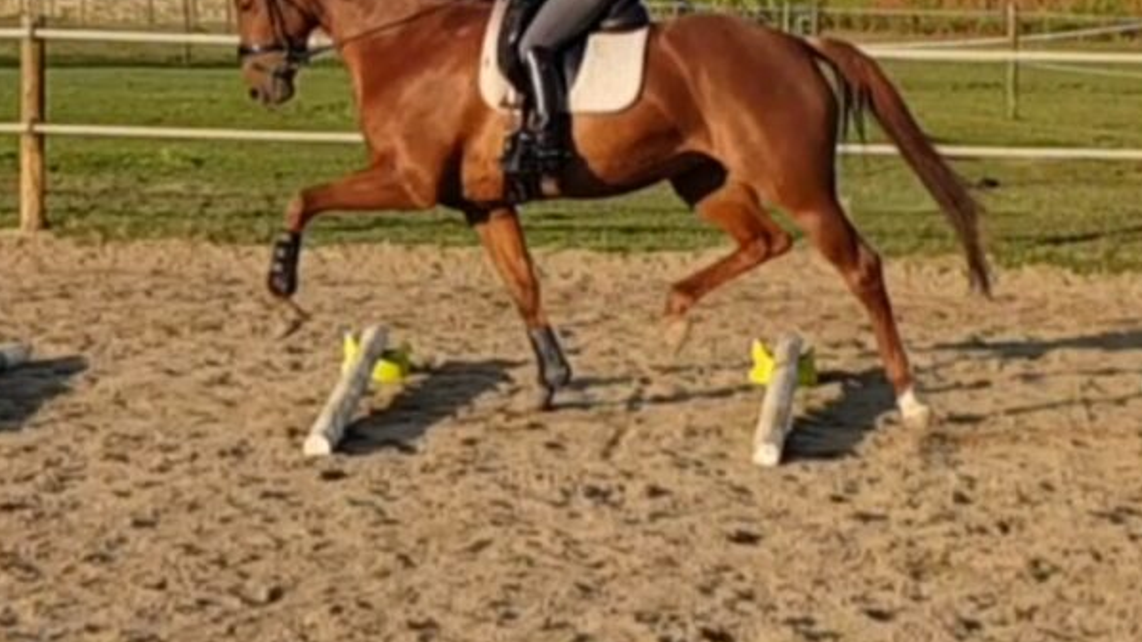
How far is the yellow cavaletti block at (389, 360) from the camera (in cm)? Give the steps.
Endpoints: (341, 349), (413, 372)
Real size ≈ 30.5 cm
Apparent size = √((413 - 341)² + (372 - 349)²) = 76 px
Focal length ≈ 2340 px
Distance from the camera = focal length × real size / apparent size = 2340 × 30.5 / 76 = 939.1 cm
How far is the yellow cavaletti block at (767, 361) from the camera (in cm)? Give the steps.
Endpoints: (748, 372), (817, 372)
Real size ≈ 28.5 cm
Apparent size = 817 - 748 = 69 px
Distance from the camera = focal length × real size / apparent size = 2340 × 28.5 / 69 = 966.5 cm
